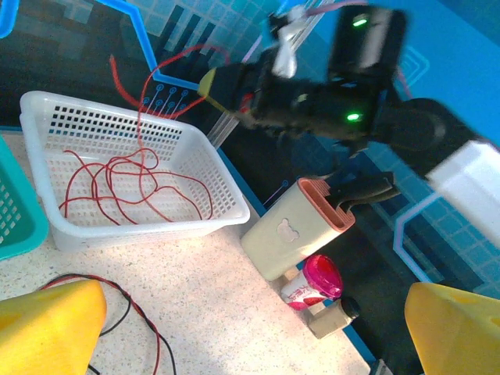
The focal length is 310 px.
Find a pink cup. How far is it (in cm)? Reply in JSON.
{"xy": [318, 283], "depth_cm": 58.3}
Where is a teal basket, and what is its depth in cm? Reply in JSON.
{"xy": [23, 220], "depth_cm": 32.8}
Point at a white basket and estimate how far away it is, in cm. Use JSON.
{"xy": [58, 123], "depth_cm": 49.2}
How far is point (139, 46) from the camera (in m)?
0.56
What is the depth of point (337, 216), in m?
0.59
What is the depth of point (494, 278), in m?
0.58
